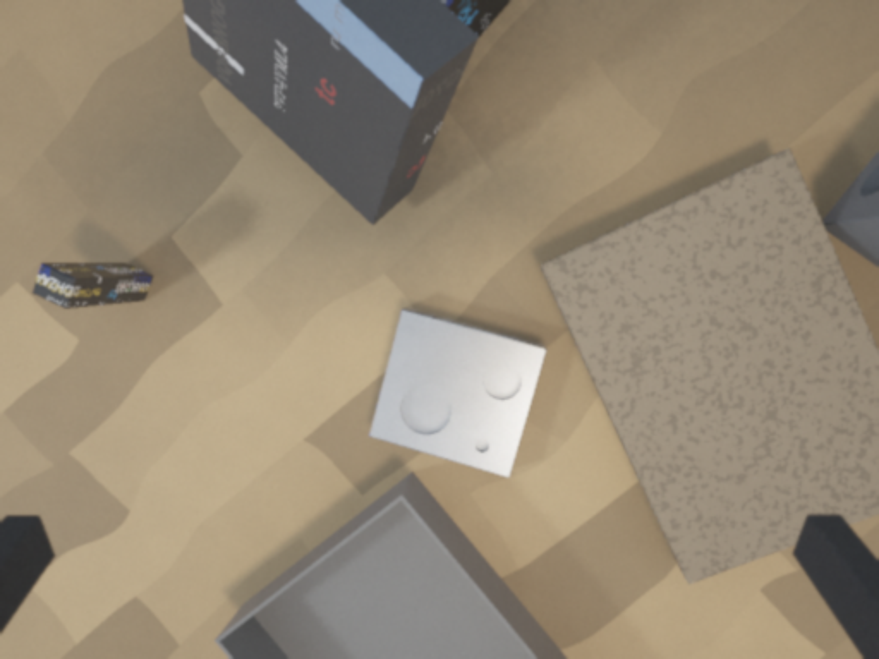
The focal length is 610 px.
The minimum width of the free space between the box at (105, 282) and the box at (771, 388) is 17 cm.
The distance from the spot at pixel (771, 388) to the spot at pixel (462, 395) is 12 cm.
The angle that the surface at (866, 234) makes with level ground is 90 deg.
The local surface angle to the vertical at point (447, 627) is 90 deg.
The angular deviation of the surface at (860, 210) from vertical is 0 deg.
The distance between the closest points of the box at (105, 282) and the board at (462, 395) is 11 cm.
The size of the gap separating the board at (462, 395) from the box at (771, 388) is 1 cm.
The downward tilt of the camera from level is 81 deg.
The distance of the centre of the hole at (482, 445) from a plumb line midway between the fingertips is 4 cm.
